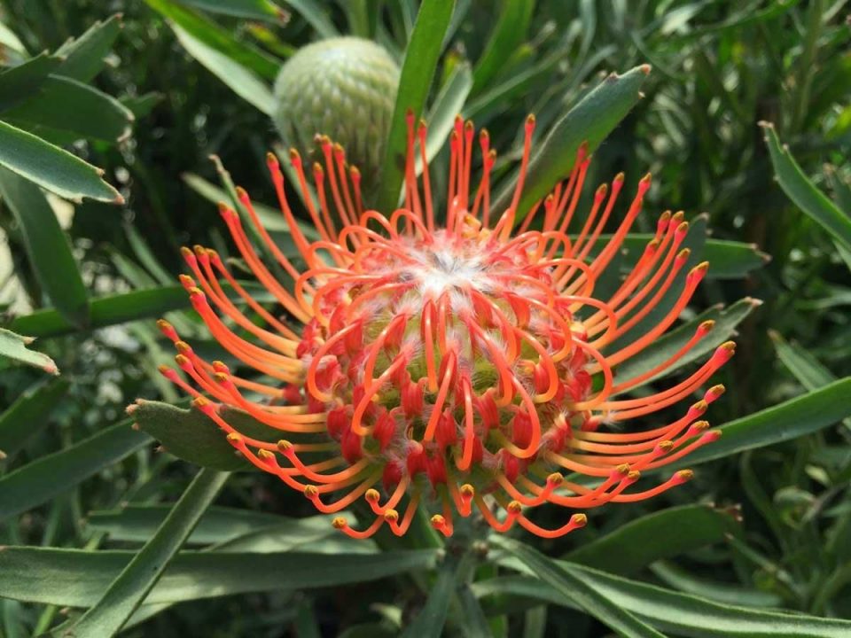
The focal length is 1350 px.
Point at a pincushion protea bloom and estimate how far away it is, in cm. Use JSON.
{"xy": [448, 346], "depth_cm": 25.2}
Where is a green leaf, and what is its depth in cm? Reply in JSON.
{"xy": [206, 526], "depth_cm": 29.5}
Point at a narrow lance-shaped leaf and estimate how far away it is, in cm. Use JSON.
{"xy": [656, 539], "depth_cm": 28.0}
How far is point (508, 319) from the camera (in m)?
0.26
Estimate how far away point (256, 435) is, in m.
0.25
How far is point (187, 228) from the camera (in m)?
0.41
